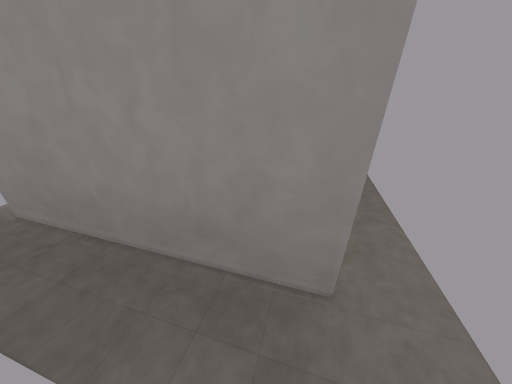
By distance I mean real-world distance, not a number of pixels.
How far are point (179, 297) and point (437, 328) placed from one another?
6.925 ft

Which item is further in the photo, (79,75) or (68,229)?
(68,229)

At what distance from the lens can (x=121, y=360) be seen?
1.29 m

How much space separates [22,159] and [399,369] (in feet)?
13.07

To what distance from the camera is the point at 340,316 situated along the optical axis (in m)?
1.56

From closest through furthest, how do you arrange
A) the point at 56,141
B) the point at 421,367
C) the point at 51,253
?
1. the point at 421,367
2. the point at 56,141
3. the point at 51,253

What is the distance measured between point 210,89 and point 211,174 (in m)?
0.59

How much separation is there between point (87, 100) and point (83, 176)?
2.721 feet

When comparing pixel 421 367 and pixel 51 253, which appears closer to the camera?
pixel 421 367

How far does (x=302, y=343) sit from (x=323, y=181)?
118.4 centimetres

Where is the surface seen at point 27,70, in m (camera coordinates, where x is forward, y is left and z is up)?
(1.584, 1.898, 1.009)

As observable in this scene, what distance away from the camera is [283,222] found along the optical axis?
4.949 feet

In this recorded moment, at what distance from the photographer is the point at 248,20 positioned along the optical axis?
3.346ft

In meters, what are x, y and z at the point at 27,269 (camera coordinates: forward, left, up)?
(1.954, 2.341, -0.794)

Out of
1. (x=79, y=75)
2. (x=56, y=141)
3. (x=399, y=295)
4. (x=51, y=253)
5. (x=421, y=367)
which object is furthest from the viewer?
(x=51, y=253)

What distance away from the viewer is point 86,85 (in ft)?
4.87

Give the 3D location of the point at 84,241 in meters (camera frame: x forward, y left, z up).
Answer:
(2.336, 2.100, -0.606)

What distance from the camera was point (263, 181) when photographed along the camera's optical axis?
1404 mm

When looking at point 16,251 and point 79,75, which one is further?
point 16,251

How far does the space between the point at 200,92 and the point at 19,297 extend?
238.0 cm

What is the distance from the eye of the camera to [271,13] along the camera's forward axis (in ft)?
3.22

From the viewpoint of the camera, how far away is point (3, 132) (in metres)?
2.03

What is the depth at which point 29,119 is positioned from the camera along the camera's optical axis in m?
1.83
